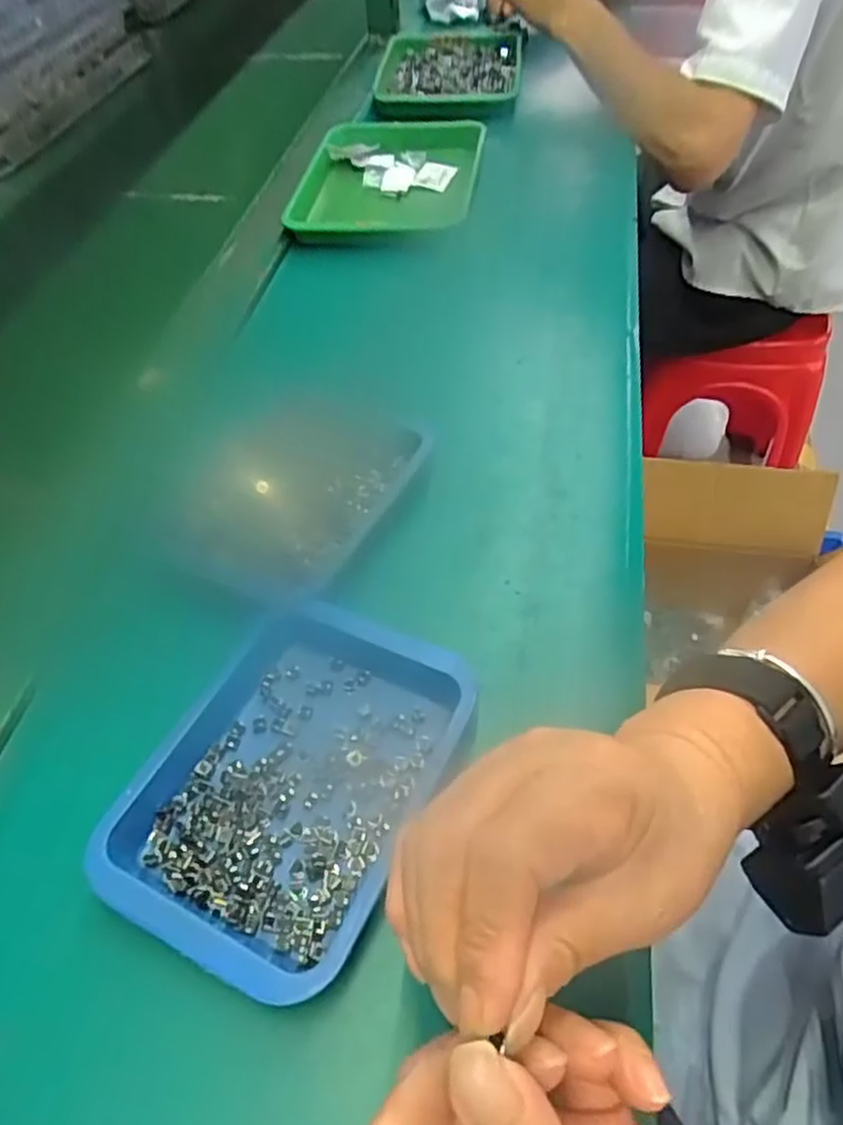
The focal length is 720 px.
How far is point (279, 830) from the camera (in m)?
0.307
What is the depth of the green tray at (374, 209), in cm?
68.9
